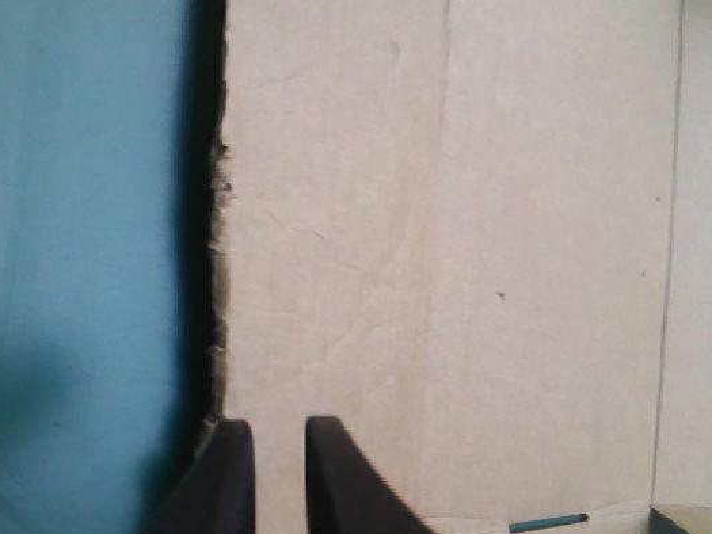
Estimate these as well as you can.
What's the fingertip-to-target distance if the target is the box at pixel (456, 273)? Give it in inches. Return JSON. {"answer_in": 6.1}
